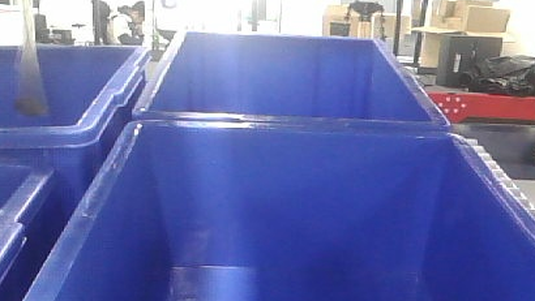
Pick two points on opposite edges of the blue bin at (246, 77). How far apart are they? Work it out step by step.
True span ≈ 34.0 cm
Edges: (154, 75), (416, 83)
Apparent span = sqrt((416 - 154)^2 + (83 - 75)^2) = 262 px
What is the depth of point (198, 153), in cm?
65.7
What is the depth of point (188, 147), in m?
0.65
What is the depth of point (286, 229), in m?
0.70
